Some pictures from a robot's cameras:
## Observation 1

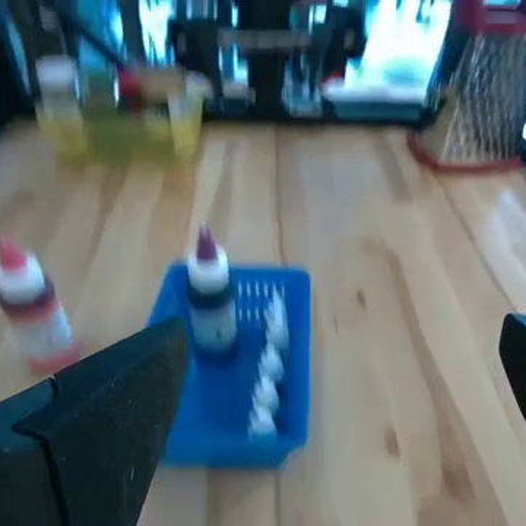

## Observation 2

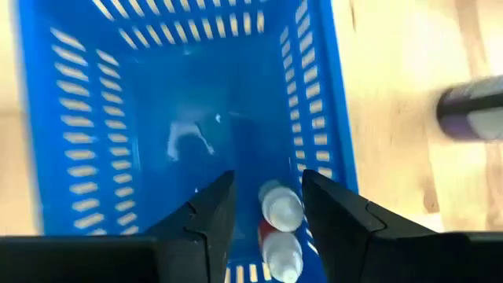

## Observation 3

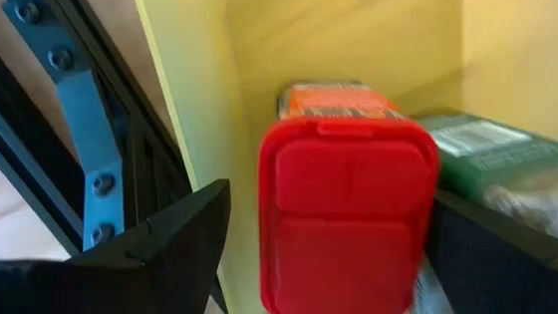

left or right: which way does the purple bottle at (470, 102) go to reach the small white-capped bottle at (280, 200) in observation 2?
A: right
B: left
B
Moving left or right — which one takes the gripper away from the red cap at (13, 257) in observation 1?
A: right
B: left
A
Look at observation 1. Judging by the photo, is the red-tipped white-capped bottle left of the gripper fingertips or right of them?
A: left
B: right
A
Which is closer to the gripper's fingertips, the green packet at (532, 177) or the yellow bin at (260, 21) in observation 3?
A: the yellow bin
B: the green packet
B
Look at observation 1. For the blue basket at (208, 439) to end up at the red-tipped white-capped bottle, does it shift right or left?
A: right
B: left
B
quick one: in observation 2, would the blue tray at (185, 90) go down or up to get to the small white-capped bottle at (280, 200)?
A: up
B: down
B
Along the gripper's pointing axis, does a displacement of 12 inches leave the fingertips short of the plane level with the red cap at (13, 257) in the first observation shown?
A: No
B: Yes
A
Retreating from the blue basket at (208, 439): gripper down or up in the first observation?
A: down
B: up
B
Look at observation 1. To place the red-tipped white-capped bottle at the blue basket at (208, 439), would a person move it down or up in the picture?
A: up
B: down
B
